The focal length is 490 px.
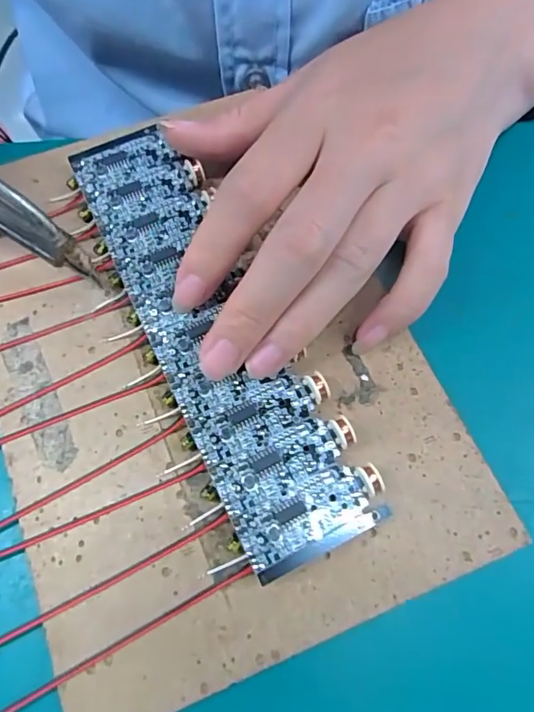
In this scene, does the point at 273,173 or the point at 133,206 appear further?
the point at 133,206

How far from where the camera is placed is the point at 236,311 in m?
0.142

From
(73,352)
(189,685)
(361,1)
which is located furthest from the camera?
(361,1)

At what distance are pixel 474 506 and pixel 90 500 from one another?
0.114 m

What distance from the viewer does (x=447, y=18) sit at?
0.169 m

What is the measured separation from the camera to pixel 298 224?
135mm

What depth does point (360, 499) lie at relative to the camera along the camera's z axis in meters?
0.139

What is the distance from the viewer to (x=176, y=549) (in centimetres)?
14.1

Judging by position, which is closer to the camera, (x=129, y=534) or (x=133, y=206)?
(x=129, y=534)

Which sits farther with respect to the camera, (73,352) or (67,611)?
(73,352)

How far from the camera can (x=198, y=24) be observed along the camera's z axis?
195 mm

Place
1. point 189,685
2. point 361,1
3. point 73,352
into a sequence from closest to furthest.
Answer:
point 189,685, point 73,352, point 361,1

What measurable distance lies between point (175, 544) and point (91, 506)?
0.028 metres

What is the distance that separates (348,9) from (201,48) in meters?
0.061

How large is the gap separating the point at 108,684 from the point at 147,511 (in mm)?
44

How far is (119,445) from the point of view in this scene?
0.496 feet

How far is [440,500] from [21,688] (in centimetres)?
12.6

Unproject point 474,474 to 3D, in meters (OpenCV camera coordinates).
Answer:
(0.063, 0.036, 0.147)

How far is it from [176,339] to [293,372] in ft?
0.129

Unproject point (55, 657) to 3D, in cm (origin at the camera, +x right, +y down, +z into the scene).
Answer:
(-5.7, 8.1, 13.1)

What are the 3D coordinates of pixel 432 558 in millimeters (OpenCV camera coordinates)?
(47, 58, 138)

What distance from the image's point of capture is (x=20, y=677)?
0.427 feet

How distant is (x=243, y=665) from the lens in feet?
0.426
